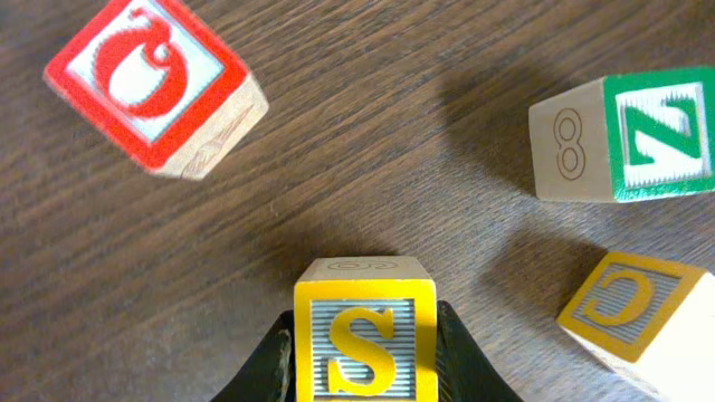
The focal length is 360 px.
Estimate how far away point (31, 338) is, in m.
0.101
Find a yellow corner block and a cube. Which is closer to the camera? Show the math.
Yellow corner block: pixel (621, 307), depth ≈ 10.0 cm
Cube: pixel (365, 296), depth ≈ 7.7 cm
Depths: 7.7 < 10.0
Answer: cube
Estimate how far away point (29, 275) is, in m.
0.101
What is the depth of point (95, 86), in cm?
7.3
